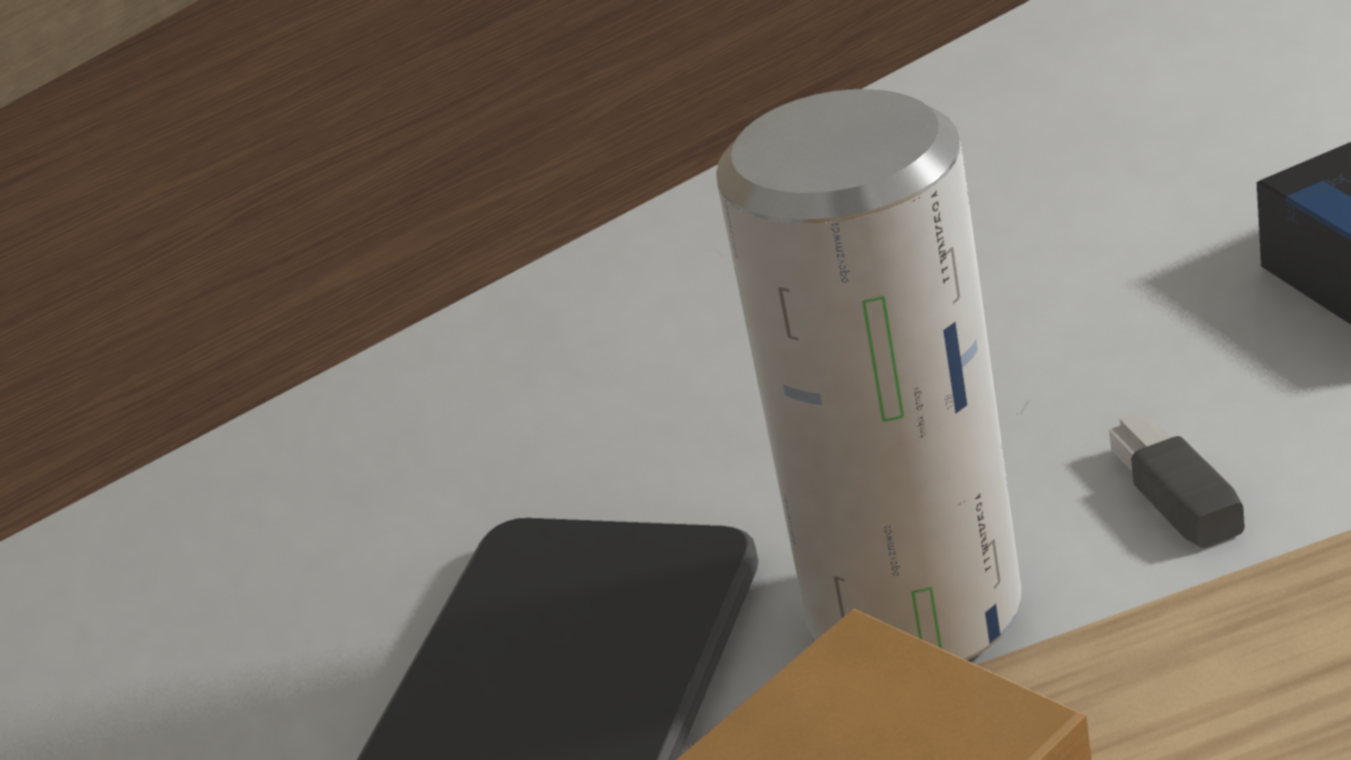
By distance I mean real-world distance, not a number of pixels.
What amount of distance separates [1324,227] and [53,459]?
5.972 feet

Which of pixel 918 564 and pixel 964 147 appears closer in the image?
pixel 918 564

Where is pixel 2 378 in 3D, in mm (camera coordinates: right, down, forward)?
(-706, -2, 2417)

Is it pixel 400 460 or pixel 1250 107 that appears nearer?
pixel 400 460

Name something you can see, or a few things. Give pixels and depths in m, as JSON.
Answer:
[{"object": "plug", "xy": [1178, 481], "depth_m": 0.575}]

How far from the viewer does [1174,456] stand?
584 millimetres

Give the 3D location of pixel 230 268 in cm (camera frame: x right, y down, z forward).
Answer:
(-48.8, -12.2, 252.4)

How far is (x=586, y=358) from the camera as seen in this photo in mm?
697

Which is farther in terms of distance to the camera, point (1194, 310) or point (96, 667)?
point (1194, 310)

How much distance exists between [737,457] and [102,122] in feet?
7.921

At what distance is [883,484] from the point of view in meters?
0.513

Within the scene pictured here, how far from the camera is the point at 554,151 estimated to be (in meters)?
2.609

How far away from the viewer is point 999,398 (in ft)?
2.098

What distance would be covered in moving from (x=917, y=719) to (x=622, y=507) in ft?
0.600

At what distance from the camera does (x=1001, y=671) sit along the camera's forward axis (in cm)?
54.5

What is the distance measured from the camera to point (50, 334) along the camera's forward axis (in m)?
2.477

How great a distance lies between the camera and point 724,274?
722 mm

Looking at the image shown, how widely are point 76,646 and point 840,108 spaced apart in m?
0.266
